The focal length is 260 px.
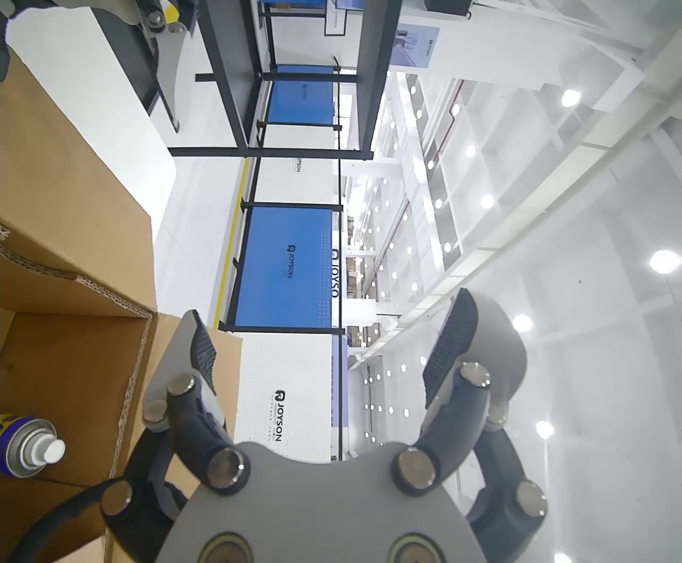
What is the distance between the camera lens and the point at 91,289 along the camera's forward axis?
186 millimetres

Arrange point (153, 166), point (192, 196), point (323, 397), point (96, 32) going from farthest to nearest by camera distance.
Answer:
1. point (323, 397)
2. point (192, 196)
3. point (153, 166)
4. point (96, 32)

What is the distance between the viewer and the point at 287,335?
2.423 m

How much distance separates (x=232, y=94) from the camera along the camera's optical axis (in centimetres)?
54.0

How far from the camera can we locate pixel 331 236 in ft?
9.345

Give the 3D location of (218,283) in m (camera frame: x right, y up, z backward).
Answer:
(-0.947, 0.020, -2.244)

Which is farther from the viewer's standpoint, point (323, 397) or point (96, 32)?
point (323, 397)

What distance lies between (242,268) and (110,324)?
2.510m

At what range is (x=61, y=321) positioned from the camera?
24.0 cm

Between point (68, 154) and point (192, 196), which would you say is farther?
point (192, 196)

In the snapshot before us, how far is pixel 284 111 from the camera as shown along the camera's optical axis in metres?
3.193

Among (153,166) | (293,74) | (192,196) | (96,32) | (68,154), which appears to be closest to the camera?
(68,154)

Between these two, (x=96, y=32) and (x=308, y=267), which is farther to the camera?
(x=308, y=267)

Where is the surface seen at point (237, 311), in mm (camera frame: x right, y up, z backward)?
(-864, -247, -2492)

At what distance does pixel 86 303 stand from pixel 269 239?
8.703 ft

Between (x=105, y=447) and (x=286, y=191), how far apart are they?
3.048 m

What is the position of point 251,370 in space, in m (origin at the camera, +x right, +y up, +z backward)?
(-0.668, -0.742, -2.295)

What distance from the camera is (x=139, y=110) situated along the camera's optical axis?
421mm

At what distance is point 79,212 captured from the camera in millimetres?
174

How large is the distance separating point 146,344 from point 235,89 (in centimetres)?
59.8

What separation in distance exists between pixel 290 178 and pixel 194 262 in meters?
1.727

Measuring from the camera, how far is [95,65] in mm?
326

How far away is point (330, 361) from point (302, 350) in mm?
275
